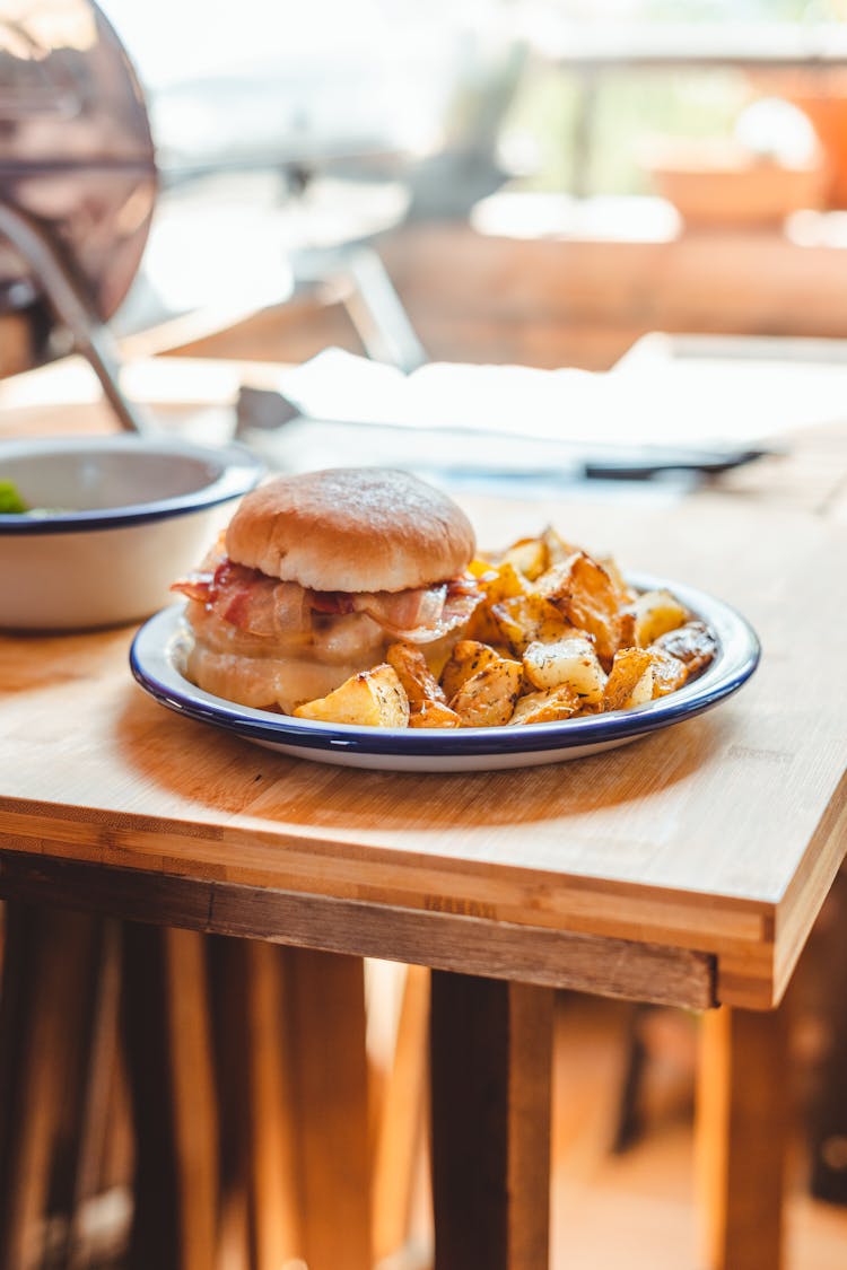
1. What is the depth value of the bottom bun at (263, 679)? Roughly is fine.
95 cm
2. Estimate depth: the white plate with blue rim. Roughly is fine.
89 cm
3. What's the range from the camera to the top bun at (350, 531)? Roughly is fine.
95 cm
4. Is the burger nearer the camera than the point at (27, 931), or is it the reverse?
the burger
5. what is distance of the bacon slice at (302, 603) to the camera
Roughly is fine.
95 cm
6. What's the depth to the point at (698, 861)? Roughly is fine.
84 cm
7. Camera distance of the point at (404, 948)? Roughly is fine.
86 cm
